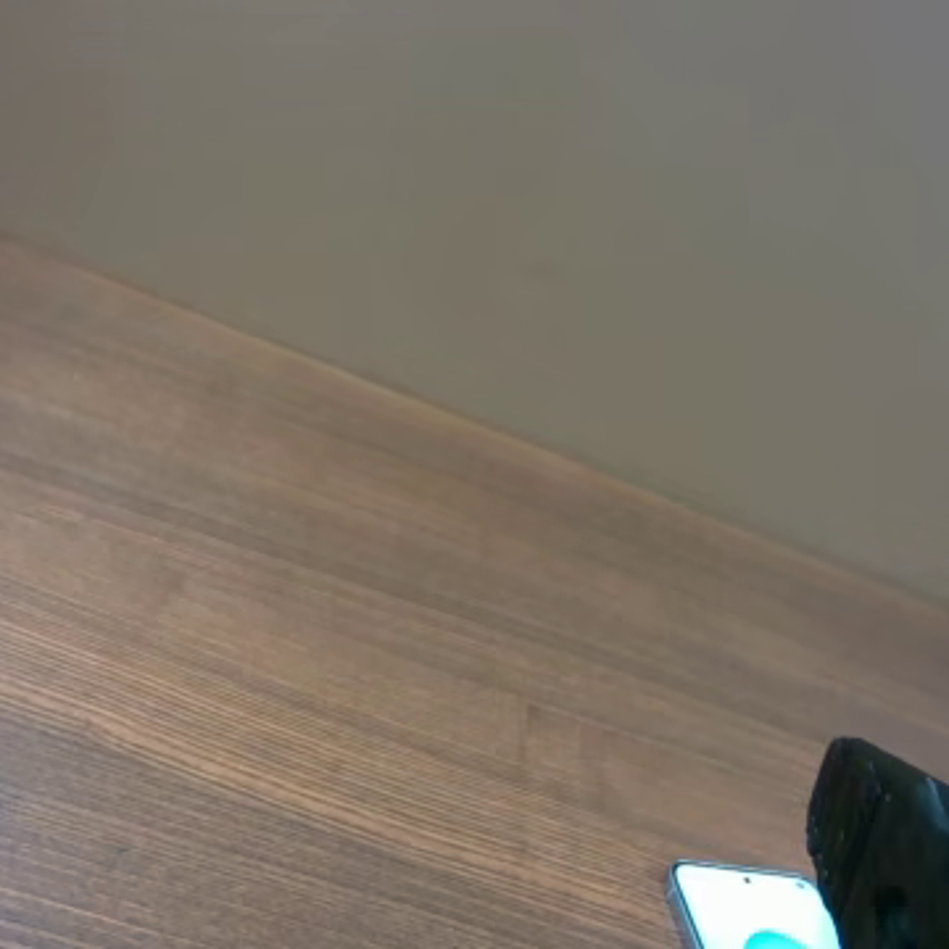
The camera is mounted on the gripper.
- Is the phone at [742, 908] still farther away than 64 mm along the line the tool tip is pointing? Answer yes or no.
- Yes.
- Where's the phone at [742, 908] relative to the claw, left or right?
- Right.
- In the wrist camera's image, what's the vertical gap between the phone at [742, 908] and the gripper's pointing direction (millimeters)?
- 217 mm down.
